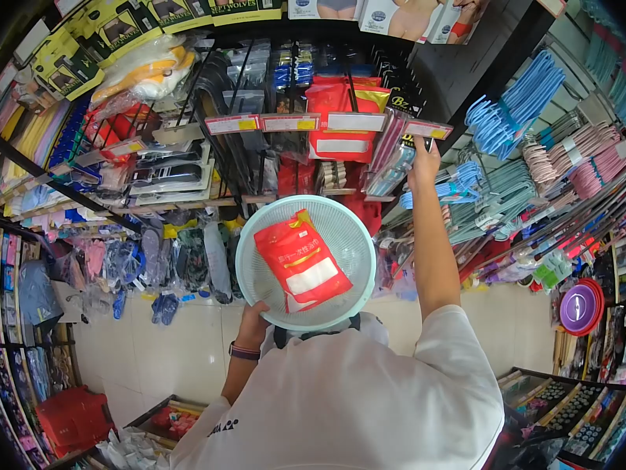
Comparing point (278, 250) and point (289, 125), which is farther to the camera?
point (278, 250)

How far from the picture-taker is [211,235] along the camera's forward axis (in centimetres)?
108.3

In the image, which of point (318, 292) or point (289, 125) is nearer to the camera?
point (289, 125)

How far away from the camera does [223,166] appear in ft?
2.466

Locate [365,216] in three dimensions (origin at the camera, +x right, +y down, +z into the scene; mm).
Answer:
(172, -62, 778)

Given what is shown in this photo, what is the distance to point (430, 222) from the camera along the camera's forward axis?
0.419 meters

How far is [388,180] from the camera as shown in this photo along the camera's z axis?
55.4 cm

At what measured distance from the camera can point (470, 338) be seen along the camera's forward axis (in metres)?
0.260

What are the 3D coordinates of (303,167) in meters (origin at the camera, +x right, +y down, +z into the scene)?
(-0.033, -0.220, 0.772)

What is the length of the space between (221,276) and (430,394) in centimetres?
106.2

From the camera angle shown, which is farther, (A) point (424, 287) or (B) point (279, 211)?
(B) point (279, 211)

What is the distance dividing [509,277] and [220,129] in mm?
1532

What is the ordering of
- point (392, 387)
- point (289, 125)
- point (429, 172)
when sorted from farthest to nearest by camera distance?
point (429, 172) > point (289, 125) > point (392, 387)

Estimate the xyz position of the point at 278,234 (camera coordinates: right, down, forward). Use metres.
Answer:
(-0.090, -0.003, 0.623)

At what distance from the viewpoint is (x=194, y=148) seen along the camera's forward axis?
2.026 ft

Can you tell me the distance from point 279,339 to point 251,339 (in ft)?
0.204

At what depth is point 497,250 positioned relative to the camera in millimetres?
1076

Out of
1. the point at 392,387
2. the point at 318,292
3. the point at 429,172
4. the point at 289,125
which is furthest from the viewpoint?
the point at 318,292

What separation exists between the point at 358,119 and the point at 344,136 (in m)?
0.182

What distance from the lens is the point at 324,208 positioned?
2.013ft

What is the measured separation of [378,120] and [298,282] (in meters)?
0.402

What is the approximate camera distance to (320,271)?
1.916 ft

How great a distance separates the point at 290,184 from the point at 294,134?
0.216 m
